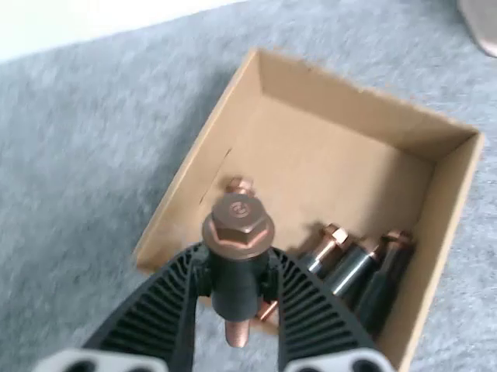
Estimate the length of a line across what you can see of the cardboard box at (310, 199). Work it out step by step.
Real size ≈ 15.4 cm
Edges: (189, 151), (446, 253)
Apparent size = √((446 − 189)² + (253 − 151)²) = 277 px
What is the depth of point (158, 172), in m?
0.267
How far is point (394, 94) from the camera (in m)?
0.275
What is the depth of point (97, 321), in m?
0.234
